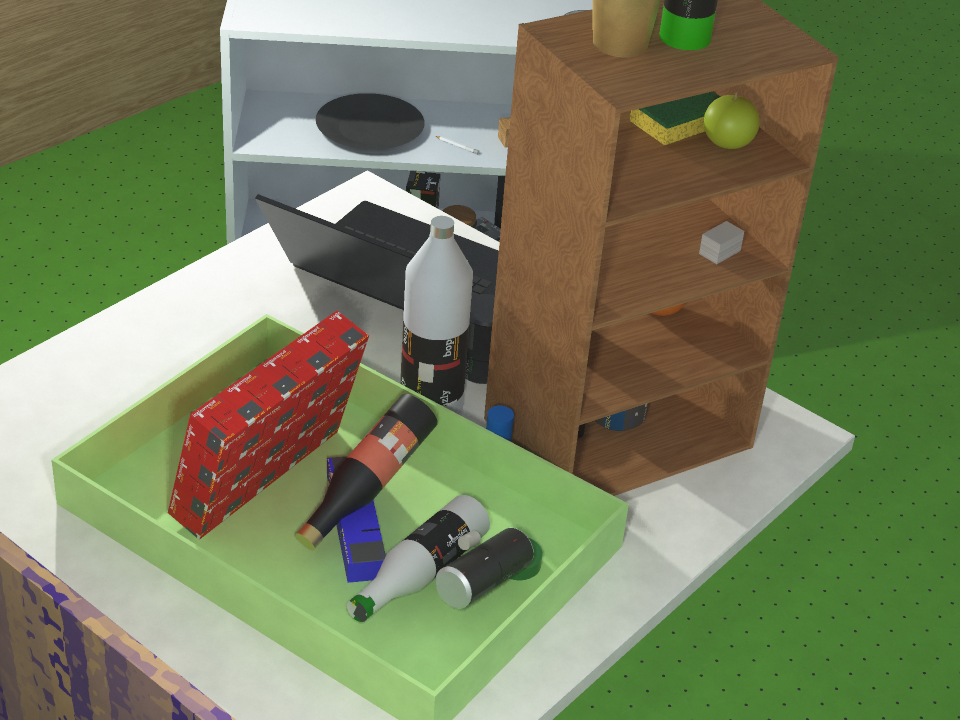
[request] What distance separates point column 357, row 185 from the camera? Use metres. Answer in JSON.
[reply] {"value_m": 2.81}
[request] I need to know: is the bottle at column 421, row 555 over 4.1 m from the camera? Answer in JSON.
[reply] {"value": false}
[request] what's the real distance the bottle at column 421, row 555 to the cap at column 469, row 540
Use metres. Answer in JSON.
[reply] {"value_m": 0.07}
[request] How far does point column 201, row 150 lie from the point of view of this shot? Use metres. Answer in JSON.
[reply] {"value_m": 4.63}
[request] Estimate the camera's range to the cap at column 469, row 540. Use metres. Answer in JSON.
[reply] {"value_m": 2.09}
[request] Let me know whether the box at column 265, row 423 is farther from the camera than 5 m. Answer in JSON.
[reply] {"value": false}
